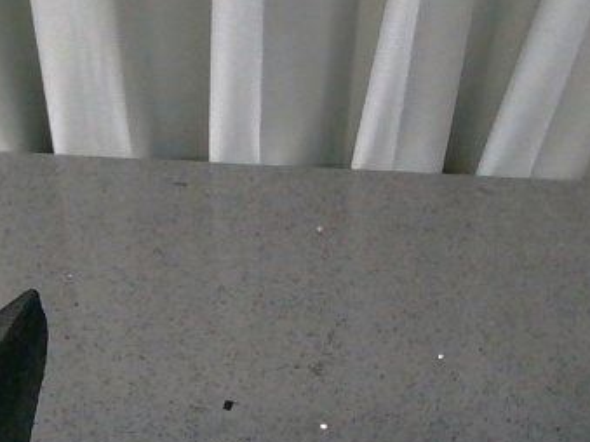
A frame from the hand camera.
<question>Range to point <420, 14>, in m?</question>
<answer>0.546 m.</answer>
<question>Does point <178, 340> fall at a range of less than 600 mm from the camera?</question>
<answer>Yes.</answer>
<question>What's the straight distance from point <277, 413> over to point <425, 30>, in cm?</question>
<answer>32.1 cm.</answer>
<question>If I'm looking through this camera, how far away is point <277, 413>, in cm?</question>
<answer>42.7 cm.</answer>
